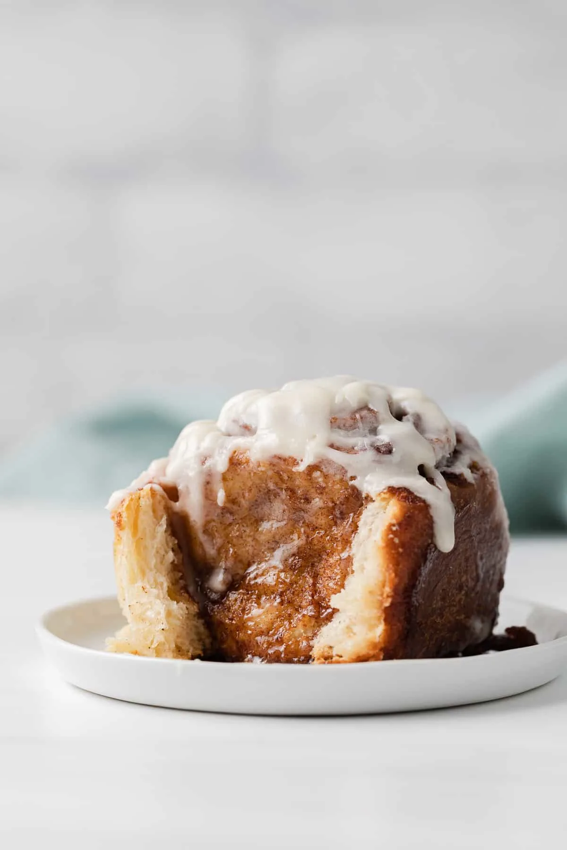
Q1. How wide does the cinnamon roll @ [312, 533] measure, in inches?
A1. 3.5 in.

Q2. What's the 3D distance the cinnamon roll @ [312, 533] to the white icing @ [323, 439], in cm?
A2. 2.2 cm.

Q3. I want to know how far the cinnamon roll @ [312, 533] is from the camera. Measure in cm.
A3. 37.8 cm.

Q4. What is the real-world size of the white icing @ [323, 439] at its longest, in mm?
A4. 85 mm.

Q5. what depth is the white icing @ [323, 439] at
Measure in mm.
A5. 374 mm.

